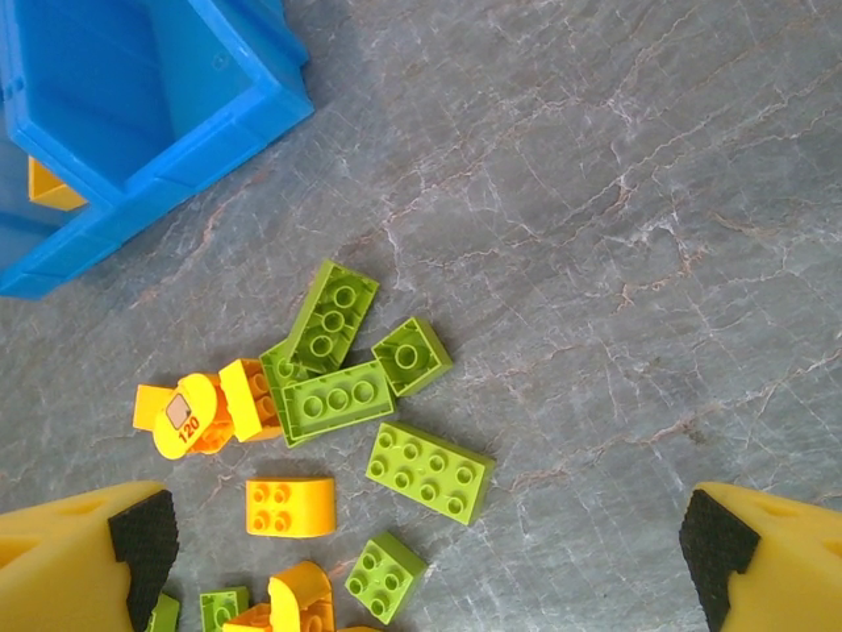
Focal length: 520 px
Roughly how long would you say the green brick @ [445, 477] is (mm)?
65 mm
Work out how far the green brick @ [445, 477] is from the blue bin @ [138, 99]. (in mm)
365 mm
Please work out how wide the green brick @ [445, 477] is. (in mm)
34 mm
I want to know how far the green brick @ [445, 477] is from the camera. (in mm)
266 mm
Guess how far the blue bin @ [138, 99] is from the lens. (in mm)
394 mm
